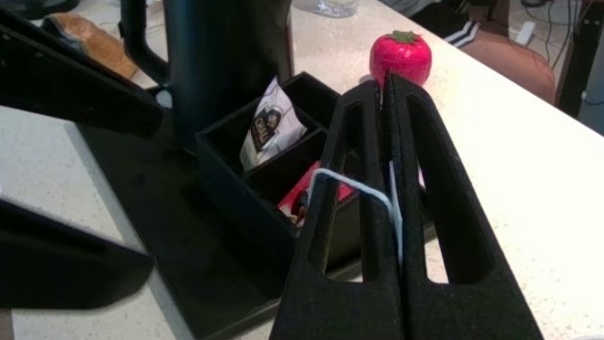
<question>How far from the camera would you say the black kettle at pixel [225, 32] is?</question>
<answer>0.518 metres.</answer>
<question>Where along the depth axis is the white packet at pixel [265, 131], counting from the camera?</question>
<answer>0.513 metres.</answer>
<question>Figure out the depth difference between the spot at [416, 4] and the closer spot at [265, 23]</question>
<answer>0.786 metres.</answer>
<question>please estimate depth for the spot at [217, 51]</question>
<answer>0.531 metres.</answer>
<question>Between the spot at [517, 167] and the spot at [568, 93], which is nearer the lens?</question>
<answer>The spot at [517, 167].</answer>
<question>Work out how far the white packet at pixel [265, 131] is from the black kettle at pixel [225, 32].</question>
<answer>0.097 metres.</answer>
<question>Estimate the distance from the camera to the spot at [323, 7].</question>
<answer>0.909 metres.</answer>
